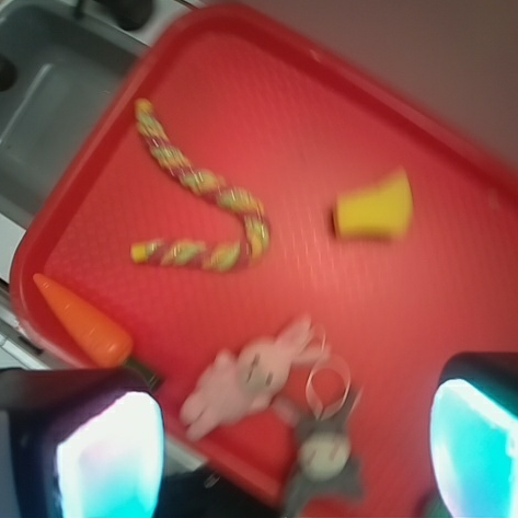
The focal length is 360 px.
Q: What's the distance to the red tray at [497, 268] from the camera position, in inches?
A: 11 inches
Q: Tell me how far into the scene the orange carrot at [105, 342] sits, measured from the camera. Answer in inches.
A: 10 inches
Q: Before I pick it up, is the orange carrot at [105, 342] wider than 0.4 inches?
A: yes
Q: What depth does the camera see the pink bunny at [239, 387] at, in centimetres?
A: 24 centimetres
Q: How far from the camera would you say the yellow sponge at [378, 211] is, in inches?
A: 10 inches
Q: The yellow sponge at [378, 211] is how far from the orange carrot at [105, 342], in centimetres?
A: 21 centimetres
